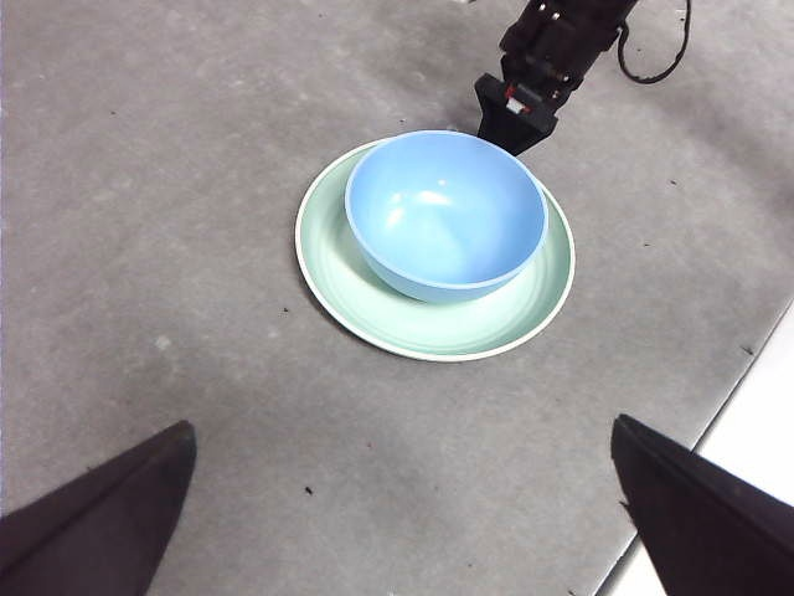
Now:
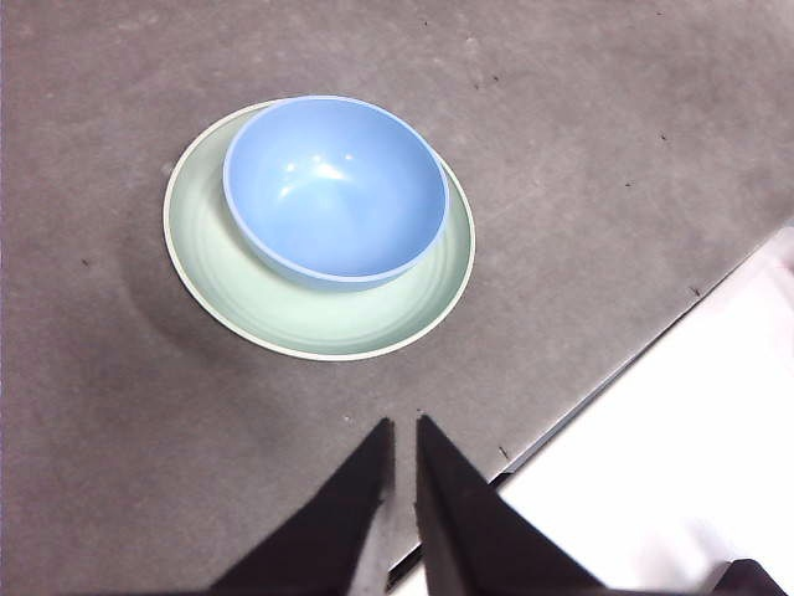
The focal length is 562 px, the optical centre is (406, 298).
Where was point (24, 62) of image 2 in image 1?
[3, 260]
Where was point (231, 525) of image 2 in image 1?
out of view
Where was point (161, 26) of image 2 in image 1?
[137, 190]
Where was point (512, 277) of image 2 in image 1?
[543, 379]
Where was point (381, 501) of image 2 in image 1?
on the gripper
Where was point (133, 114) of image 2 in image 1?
[119, 291]
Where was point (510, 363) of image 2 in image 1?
[561, 483]
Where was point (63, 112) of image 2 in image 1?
[49, 305]
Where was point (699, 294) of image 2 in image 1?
[753, 353]
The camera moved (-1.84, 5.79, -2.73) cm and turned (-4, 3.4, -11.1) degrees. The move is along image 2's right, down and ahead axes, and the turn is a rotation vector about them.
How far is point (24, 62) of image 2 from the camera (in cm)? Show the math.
Same point in image 1: (3, 260)
Lens distortion: small
With the camera's turn undone = (3, 260) rotated by (4, -3.4, 11.1) degrees = (-35, 133)
Disparity in y = 133 − 62 = 71 px
Pixels from centre = 133 − 298 = -165 px
Depth = (focal length × move down − pixels from centre × move ahead) / disparity = (562 × 5.79 − (-165) × (-2.73)) / 71 = (3253.98 − 450.45) / 71 = 2803.53 / 71 = 39.5 cm
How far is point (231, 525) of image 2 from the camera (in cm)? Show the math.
Same point in image 1: out of view, so can't triangulate
Estimated depth ≈ 29.7 cm
